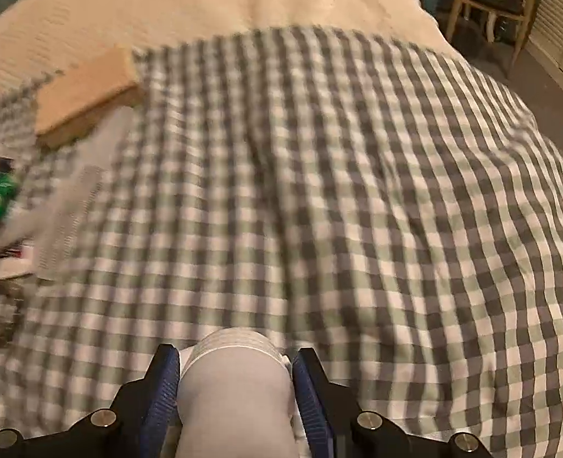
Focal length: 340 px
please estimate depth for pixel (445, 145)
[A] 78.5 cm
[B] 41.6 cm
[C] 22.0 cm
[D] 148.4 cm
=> [C] 22.0 cm
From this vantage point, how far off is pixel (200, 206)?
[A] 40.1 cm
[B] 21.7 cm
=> [B] 21.7 cm
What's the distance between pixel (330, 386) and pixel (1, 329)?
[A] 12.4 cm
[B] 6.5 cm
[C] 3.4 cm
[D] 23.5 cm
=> [D] 23.5 cm
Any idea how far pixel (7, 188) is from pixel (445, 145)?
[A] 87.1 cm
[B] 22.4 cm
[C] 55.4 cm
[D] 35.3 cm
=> [D] 35.3 cm
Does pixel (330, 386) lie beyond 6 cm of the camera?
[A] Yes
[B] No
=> [A] Yes
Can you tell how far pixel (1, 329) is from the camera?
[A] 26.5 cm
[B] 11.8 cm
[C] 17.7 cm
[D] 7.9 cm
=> [C] 17.7 cm
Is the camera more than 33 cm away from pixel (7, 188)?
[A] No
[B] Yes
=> [A] No
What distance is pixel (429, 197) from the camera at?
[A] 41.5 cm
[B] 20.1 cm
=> [B] 20.1 cm
